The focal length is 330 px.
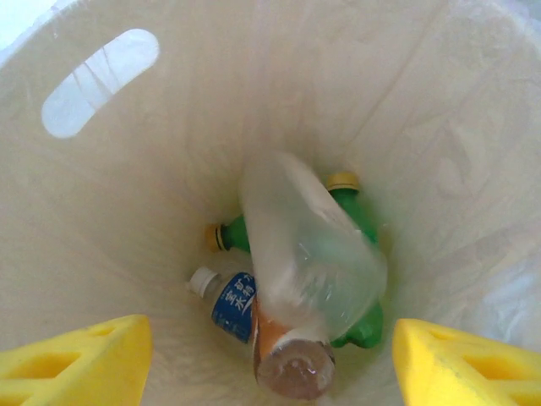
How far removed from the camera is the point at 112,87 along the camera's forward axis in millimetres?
213

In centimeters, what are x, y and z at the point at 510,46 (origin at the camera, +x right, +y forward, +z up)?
(9.5, 13.0, 6.3)

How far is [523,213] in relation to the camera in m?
0.12

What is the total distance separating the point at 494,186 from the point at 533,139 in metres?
0.03

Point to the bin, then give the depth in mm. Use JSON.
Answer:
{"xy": [169, 169], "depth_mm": 287}

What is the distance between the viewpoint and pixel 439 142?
193 mm

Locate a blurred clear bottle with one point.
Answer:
(308,254)

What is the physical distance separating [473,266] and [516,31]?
100 mm

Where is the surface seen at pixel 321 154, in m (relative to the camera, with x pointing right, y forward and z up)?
(0.050, 0.325, 0.050)

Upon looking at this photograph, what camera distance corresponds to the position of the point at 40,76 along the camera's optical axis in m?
0.18

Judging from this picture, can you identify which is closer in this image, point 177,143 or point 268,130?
point 177,143

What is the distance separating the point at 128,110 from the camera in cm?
23.0

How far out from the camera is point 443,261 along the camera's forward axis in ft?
0.63

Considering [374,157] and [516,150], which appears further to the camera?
[374,157]

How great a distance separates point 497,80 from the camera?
140mm

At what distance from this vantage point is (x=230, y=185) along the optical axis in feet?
1.14

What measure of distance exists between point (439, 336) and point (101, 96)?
0.731ft

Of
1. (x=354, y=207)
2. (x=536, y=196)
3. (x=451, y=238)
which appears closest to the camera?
(x=536, y=196)

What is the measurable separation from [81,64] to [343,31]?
0.16 metres
